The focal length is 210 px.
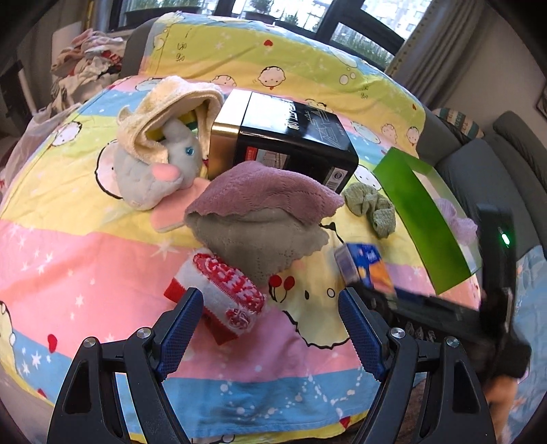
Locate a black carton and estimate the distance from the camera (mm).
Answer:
(291,143), 177 mm

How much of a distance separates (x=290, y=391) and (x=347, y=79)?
2.403ft

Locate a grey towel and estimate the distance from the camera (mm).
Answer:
(259, 243), 193 mm

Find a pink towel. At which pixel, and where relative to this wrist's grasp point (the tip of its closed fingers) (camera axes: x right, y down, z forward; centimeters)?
(267, 195), offset (-0.3, -6.6, 3.9)

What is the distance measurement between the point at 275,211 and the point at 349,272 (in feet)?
0.295

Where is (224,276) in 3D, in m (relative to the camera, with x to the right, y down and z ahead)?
(-0.032, 0.029, 0.141)

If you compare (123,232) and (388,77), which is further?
(388,77)

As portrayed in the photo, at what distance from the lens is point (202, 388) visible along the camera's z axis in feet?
0.388

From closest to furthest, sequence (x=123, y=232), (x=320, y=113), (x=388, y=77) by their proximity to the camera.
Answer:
1. (x=123, y=232)
2. (x=320, y=113)
3. (x=388, y=77)

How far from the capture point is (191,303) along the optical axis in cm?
9.9

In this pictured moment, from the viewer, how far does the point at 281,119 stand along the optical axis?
19.2 centimetres

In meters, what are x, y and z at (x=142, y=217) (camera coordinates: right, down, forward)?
(-0.130, -0.016, 0.184)

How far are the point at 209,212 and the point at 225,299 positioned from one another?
70 mm

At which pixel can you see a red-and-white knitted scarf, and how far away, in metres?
[226, 293], 0.134 metres

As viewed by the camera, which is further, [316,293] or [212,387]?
[316,293]

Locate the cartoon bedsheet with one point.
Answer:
[85,260]

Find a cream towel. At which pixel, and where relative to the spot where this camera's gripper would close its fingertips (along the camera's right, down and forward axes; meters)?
[178,99], offset (-0.077, -0.147, 0.007)

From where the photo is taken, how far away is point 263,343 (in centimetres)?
14.7

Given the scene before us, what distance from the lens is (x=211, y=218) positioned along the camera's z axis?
0.175 metres

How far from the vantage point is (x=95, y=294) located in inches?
5.04

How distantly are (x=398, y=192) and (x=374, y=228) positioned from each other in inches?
4.92

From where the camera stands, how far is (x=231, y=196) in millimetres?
159

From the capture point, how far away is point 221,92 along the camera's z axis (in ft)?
0.565
